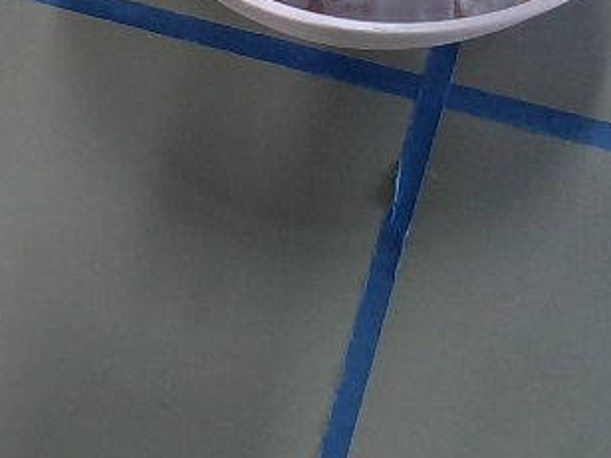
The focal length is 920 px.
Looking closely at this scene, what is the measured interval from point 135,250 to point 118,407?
0.191 feet

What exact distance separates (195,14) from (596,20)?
0.494ft

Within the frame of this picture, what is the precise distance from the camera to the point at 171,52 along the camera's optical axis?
13.75 inches

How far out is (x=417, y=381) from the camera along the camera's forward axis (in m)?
0.34

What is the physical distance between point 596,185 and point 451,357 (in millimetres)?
82

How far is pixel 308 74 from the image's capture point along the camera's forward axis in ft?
1.15

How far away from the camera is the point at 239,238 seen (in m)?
0.34

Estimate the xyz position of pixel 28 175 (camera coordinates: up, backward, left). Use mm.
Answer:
(20, -343, 106)

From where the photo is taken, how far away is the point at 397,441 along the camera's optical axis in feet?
1.11

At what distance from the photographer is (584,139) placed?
350mm

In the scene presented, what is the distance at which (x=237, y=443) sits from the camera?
0.34 meters

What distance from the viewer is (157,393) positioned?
33.7cm

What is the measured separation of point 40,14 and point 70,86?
0.104 feet

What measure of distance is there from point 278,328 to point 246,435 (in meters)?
0.04

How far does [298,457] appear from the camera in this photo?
336 mm

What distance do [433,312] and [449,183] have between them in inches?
1.89

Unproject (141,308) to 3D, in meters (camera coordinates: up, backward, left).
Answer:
(-0.030, -0.339, 0.061)

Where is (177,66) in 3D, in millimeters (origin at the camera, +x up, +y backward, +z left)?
(63, -349, 49)
